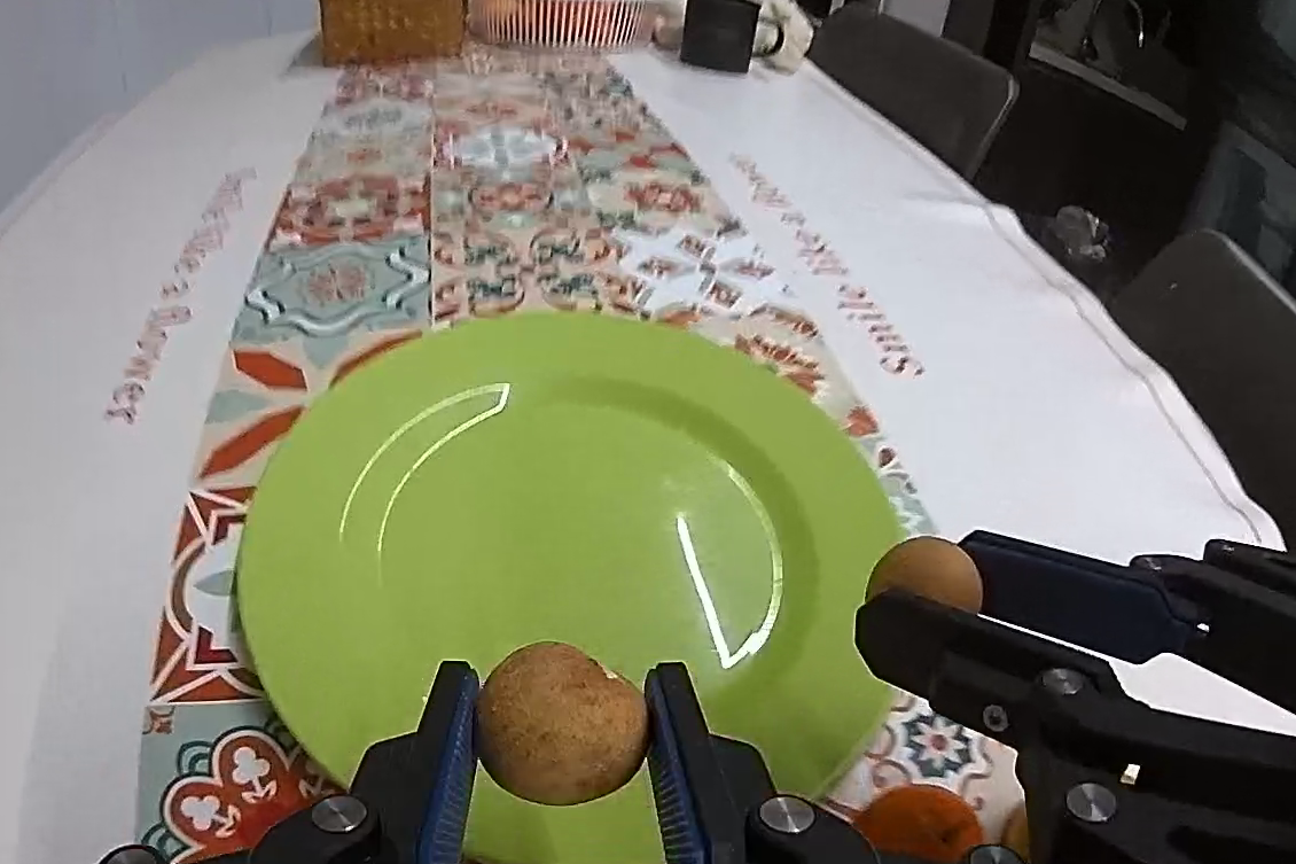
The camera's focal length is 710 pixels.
Horizontal centring requires the wicker box at (x=392, y=13) to move toward the right.
toward the wicker box at (x=392, y=13), the camera-relative depth direction for the brown round fruit at (x=561, y=721): farther
Vertical direction in the photo, the wicker box at (x=392, y=13) to the green plate at (x=570, y=529): down.
The black mug, as compared with the wicker box at (x=392, y=13), is found further to the right in the image.
